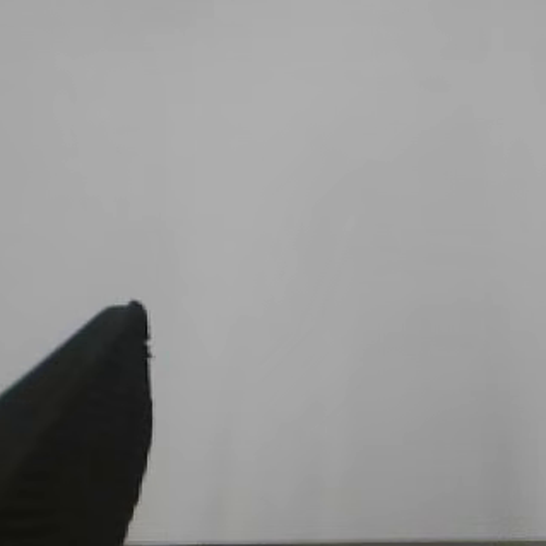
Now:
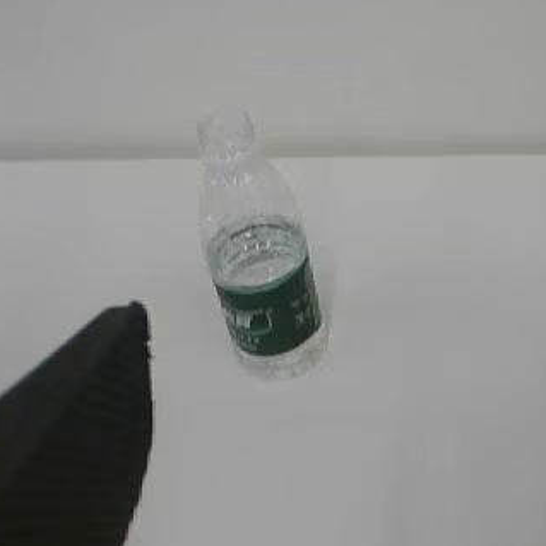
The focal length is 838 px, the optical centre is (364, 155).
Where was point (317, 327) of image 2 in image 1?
out of view
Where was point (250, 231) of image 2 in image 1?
out of view
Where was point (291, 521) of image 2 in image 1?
[153, 34]
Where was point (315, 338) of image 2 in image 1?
out of view
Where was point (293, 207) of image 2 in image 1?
out of view
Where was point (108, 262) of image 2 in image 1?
out of view
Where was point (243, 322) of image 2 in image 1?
out of view
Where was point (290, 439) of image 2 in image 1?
out of view
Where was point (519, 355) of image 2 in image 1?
out of view
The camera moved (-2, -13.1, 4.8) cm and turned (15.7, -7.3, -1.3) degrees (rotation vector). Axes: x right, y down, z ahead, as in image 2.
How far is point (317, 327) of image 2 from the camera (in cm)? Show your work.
Match in image 1: out of view, so can't triangulate
Depth by eye ~ 52.0 cm
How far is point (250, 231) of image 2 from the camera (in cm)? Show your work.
Match in image 1: out of view, so can't triangulate
Depth by eye ~ 46.7 cm
